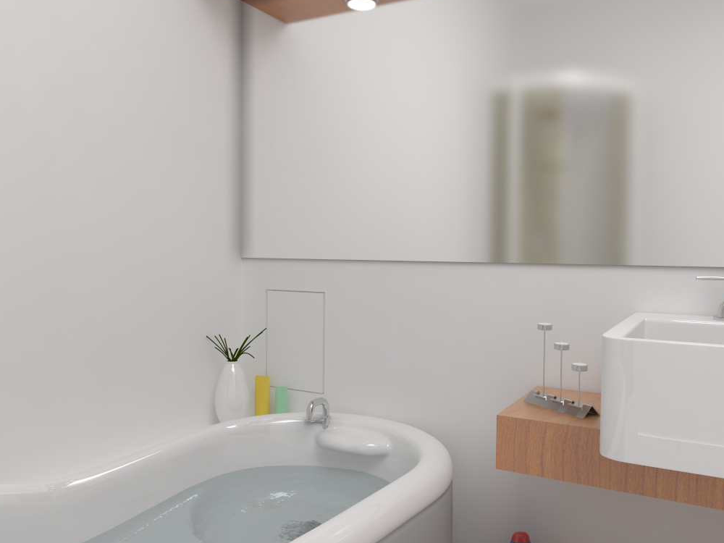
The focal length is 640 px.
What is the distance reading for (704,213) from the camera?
60.4 inches

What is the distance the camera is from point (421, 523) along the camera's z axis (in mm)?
1398

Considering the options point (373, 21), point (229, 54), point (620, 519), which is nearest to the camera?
point (620, 519)

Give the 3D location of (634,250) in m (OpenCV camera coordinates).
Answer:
(0.69, -0.05, 1.61)

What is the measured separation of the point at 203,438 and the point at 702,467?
1230 mm

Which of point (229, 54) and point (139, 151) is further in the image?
point (229, 54)

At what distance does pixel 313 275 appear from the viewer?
210 centimetres

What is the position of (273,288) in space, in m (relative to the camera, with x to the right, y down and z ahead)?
(-0.30, 0.06, 2.19)

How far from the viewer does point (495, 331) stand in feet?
5.92

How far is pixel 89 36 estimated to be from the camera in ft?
5.54

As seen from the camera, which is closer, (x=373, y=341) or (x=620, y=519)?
(x=620, y=519)

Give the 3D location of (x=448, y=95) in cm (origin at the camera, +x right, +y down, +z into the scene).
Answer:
(25, -51, 185)

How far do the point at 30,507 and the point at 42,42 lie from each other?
3.55 ft

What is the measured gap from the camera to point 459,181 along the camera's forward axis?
1.84 metres

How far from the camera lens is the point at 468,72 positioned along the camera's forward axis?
5.96 feet

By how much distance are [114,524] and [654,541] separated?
1315mm

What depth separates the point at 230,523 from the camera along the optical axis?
150cm

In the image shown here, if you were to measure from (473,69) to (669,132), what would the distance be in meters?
0.55

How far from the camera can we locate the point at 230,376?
2.06 meters

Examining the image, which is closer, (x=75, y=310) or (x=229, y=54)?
(x=75, y=310)

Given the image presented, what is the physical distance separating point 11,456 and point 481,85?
5.05 ft

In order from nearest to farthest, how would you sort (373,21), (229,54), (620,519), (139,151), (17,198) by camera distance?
(17,198), (620,519), (139,151), (373,21), (229,54)

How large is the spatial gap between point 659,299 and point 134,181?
1.45 metres
